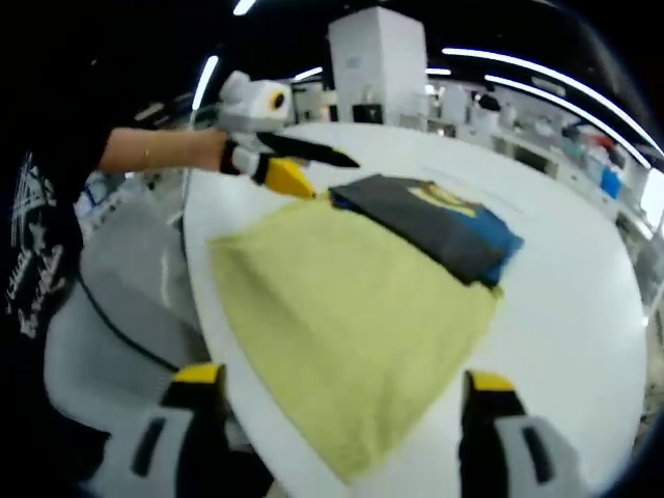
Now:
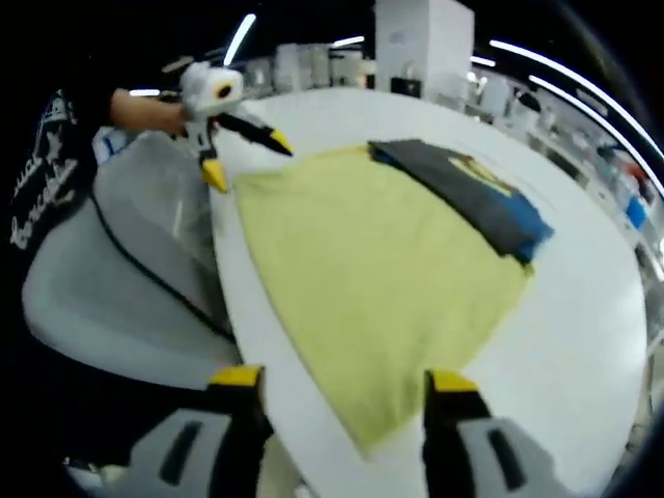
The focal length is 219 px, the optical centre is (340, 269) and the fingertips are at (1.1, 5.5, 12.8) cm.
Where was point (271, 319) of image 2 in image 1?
[254, 380]
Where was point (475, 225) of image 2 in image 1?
[437, 259]
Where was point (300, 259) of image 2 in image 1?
[271, 322]
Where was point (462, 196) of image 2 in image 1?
[423, 230]
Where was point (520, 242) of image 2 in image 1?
[486, 265]
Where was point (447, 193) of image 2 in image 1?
[407, 230]
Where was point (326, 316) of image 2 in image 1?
[300, 374]
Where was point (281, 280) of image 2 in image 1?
[258, 344]
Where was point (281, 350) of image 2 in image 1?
[266, 405]
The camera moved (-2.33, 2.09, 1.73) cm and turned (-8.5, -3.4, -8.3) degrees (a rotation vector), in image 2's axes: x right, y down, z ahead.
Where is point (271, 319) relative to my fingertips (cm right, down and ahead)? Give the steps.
Same point in image 1: (254, 380)
Lens distortion: too large to triangulate
Depth by eye ≈ 16.1 cm
Right of the camera ≈ -5.4 cm
Down from the camera ≈ 3.8 cm
Offset = (right, down, depth) − fingertips = (-5.4, 3.8, 16.1) − (1.1, 5.5, 12.8) = (-6.5, -1.7, 3.3) cm
Would closing now pinch that exact spot? no
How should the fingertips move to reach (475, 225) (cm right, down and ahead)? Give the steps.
Same point in image 1: (437, 259)
Lens distortion: too large to triangulate
Depth by eye ≈ 22.4 cm
Right of the camera ≈ 16.3 cm
Down from the camera ≈ -5.3 cm
Offset = (right, down, depth) − fingertips = (16.3, -5.3, 22.4) − (1.1, 5.5, 12.8) = (15.2, -10.8, 9.6) cm
Would closing now pinch that exact spot? no
